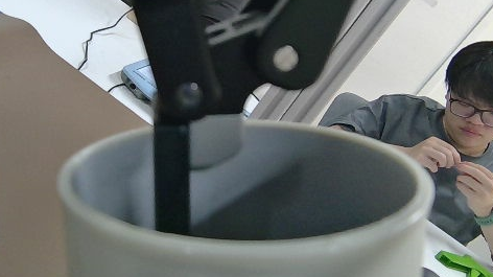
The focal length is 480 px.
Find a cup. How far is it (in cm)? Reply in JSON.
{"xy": [302, 246], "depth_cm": 8.8}
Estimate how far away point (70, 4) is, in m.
1.133
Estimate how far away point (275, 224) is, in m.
0.160
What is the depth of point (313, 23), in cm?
10.2
